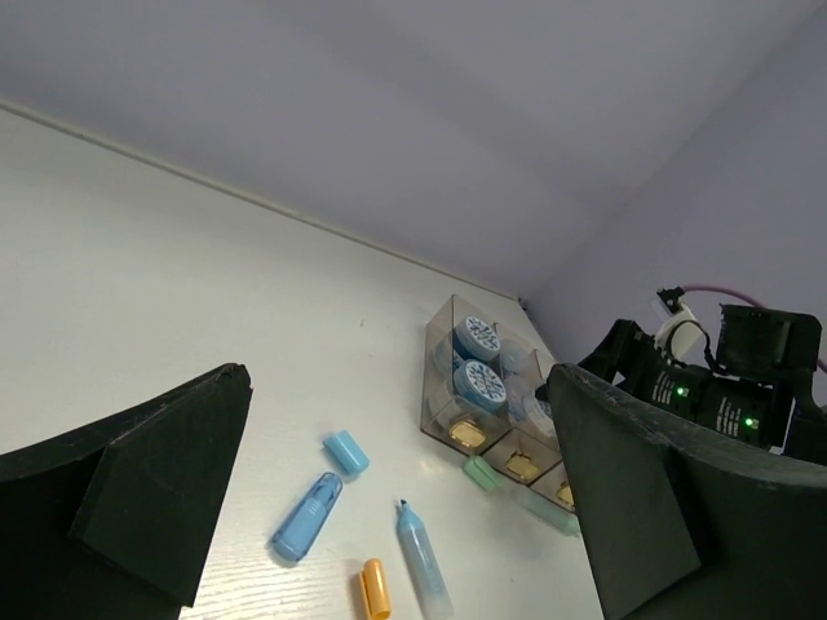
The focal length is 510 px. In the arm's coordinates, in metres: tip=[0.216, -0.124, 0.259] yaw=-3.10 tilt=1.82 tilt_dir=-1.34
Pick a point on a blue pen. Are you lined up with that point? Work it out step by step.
Blue pen: pixel (418, 549)
Where the gripper would land if lowered vertically: below the image
Error right in the image ≈ 0.178 m
Error up in the image ≈ 0.134 m
Image right, in the arm's axes = (cos(yaw), sin(yaw)) = (cos(-3.10), sin(-3.10)) = (-0.999, -0.042)
Image up, in the arm's axes = (-sin(yaw), cos(yaw)) = (0.042, -0.999)
Move = error right · image right + error up · image up = 0.178 · (-0.999, -0.042) + 0.134 · (0.042, -0.999) = (-0.172, -0.141) m
Target = tip + move = (0.216, -0.124) + (-0.172, -0.141) = (0.044, -0.265) m
Distance to move = √((-0.172)² + (-0.141)²) = 0.222 m
Lined up (within 0.02 m)? 0.222 ≥ 0.02, so no
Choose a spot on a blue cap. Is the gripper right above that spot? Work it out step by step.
Blue cap: pixel (340, 444)
Where the gripper would land if lowered vertically: below the image
Error right in the image ≈ 0.089 m
Error up in the image ≈ 0.199 m
Image right, in the arm's axes = (cos(yaw), sin(yaw)) = (cos(-3.10), sin(-3.10)) = (-0.999, -0.042)
Image up, in the arm's axes = (-sin(yaw), cos(yaw)) = (0.042, -0.999)
Move = error right · image right + error up · image up = 0.089 · (-0.999, -0.042) + 0.199 · (0.042, -0.999) = (-0.081, -0.203) m
Target = tip + move = (0.216, -0.124) + (-0.081, -0.203) = (0.135, -0.327) m
Distance to move = √((-0.081)² + (-0.203)²) = 0.219 m
Lined up (within 0.02 m)? 0.219 ≥ 0.02, so no
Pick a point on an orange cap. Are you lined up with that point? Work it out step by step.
Orange cap: pixel (375, 587)
Where the gripper would land if lowered vertically: below the image
Error right in the image ≈ 0.135 m
Error up in the image ≈ 0.084 m
Image right, in the arm's axes = (cos(yaw), sin(yaw)) = (cos(-3.10), sin(-3.10)) = (-0.999, -0.042)
Image up, in the arm's axes = (-sin(yaw), cos(yaw)) = (0.042, -0.999)
Move = error right · image right + error up · image up = 0.135 · (-0.999, -0.042) + 0.084 · (0.042, -0.999) = (-0.131, -0.090) m
Target = tip + move = (0.216, -0.124) + (-0.131, -0.090) = (0.085, -0.214) m
Distance to move = √((-0.131)² + (-0.090)²) = 0.159 m
Lined up (within 0.02 m)? 0.159 ≥ 0.02, so no
